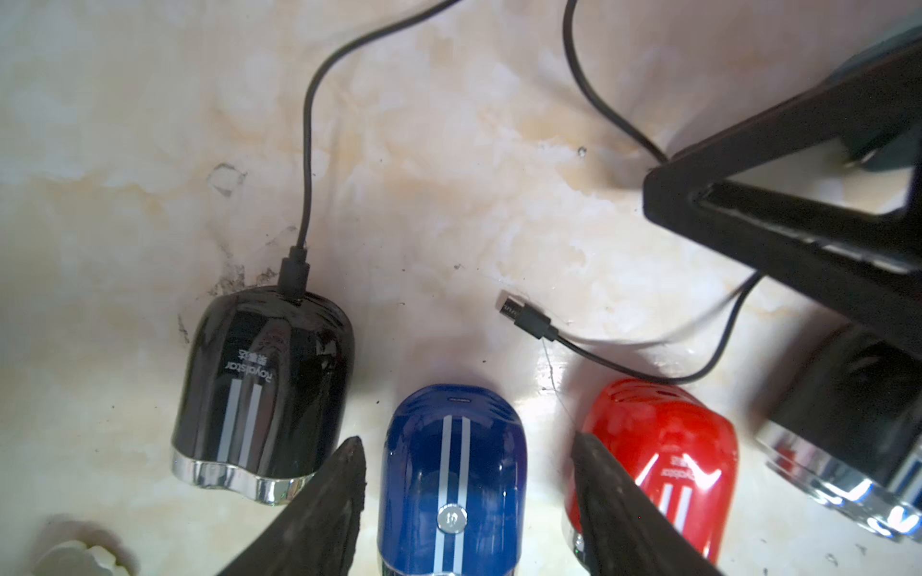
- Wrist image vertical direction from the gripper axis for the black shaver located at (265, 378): Up
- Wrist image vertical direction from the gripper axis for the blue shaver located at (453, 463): Down
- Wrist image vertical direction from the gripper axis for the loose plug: Up
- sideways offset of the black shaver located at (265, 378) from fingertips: 66 mm left
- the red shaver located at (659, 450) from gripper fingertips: 69 mm
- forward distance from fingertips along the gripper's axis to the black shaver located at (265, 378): 19 mm
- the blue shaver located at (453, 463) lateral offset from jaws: 4 mm left
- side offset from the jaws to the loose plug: 24 mm right
